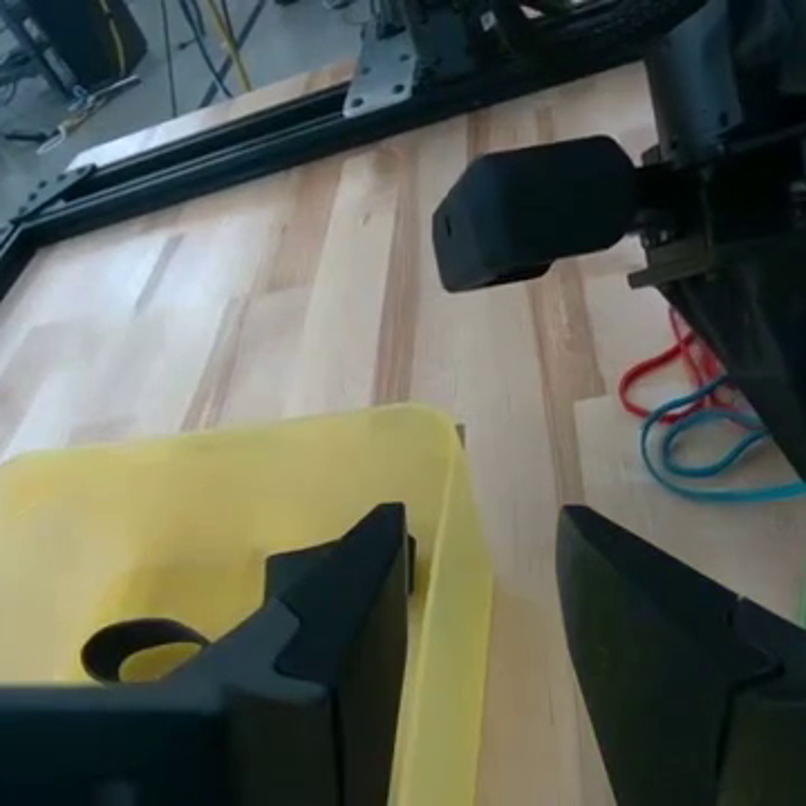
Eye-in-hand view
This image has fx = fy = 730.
Prompt: Report the distance the yellow bin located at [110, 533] lies ahead of the fingertips along the gripper's heading.
a: 15.5 cm b: 25.5 cm
Response: a

Prompt: Align with the yellow bin: left or right?
a: right b: left
Response: b

